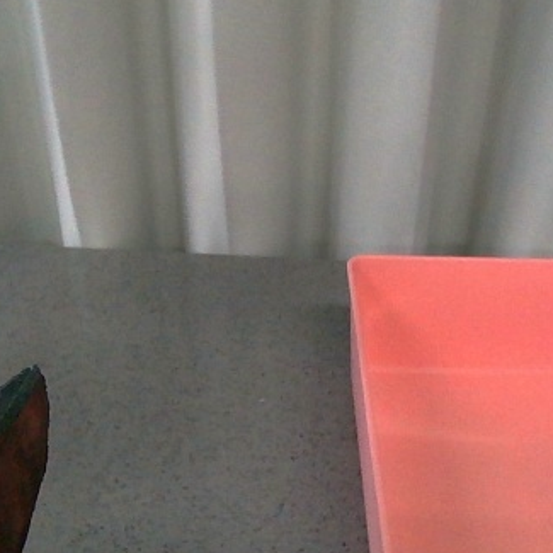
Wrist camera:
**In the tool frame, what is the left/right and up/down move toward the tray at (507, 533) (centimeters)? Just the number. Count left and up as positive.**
[-14.3, -29.9]

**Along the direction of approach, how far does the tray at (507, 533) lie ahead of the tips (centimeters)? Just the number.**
19.6

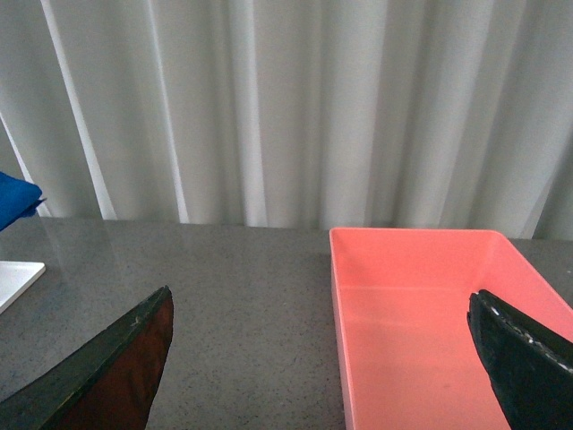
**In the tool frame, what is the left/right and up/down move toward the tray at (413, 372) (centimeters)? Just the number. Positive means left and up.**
[-14.2, -29.9]

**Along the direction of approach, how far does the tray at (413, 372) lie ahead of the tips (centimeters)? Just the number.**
19.9

